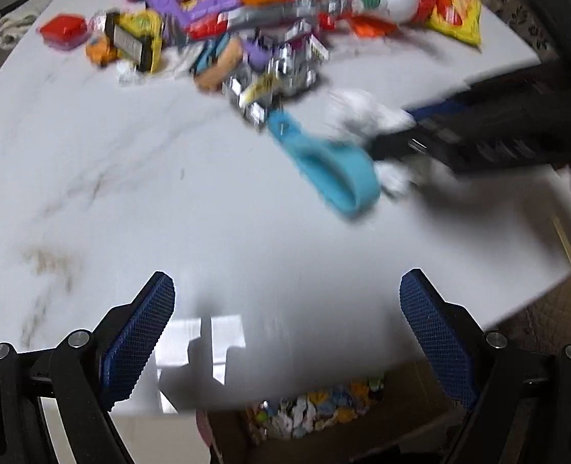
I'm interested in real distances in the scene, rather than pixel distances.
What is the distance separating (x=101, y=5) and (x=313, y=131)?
1.254 feet

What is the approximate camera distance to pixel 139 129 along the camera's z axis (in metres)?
0.198

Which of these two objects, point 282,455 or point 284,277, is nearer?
point 284,277

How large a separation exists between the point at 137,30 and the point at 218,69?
8.8cm

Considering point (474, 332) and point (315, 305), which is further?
point (315, 305)

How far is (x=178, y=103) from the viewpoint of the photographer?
0.210 metres

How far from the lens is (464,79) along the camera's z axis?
0.819 feet

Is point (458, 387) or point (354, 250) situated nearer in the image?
point (458, 387)

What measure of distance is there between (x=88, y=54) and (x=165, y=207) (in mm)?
196

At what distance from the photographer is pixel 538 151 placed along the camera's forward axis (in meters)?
0.080

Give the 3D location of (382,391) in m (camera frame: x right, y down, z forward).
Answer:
(0.234, 0.402, 0.681)

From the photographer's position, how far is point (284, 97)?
0.711 feet

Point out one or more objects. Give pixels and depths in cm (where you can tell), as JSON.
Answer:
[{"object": "tissue", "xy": [358, 112], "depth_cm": 15.0}, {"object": "blue strap", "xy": [328, 168]}, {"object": "yellow packet", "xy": [455, 15], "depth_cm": 27.9}]

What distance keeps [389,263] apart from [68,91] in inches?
11.72

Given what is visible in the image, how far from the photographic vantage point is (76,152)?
18.7cm

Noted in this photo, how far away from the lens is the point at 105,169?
0.182 metres

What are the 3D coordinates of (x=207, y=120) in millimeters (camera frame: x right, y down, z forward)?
(-55, -77, 204)

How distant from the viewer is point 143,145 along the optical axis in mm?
192
